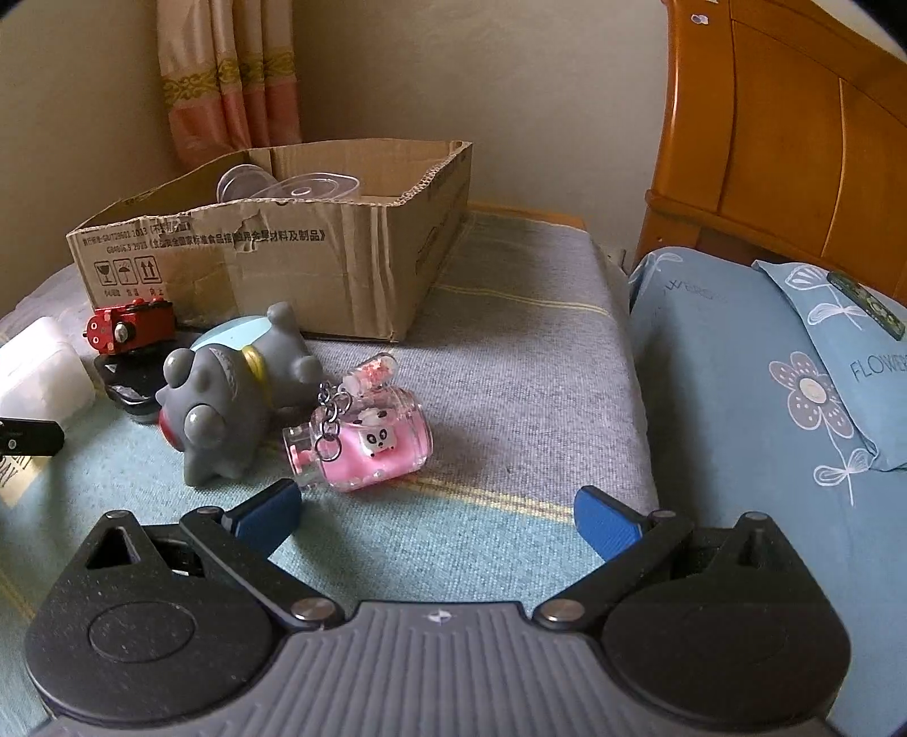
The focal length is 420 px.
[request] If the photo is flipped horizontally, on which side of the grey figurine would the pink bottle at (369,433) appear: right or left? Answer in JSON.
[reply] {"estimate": "left"}
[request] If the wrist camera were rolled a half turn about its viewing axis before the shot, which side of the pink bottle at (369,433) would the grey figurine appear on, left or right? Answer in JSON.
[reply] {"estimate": "right"}
